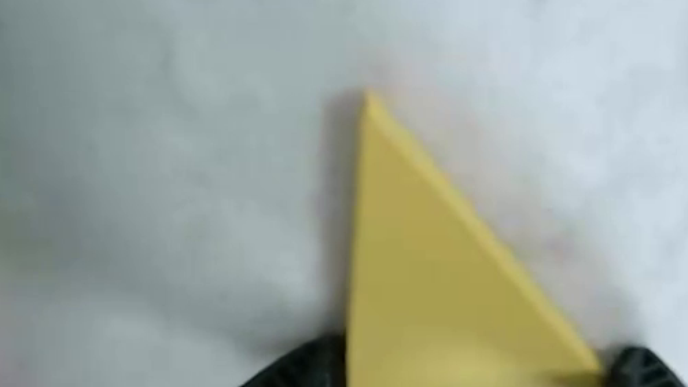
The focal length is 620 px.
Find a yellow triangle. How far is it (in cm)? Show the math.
Position in the image: (433, 352)
Endpoints: (345, 315), (571, 327)
Size in pixels = sqrt((571 - 345)**2 + (327 - 315)**2) = 226 px
Actual size ~ 4.3 cm
Distance = focal length * actual size / size in pixels = 620 * 4.3 / 226 = 11.8 cm
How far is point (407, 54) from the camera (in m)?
0.09
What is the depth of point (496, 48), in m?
0.09
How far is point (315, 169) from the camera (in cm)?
10.1
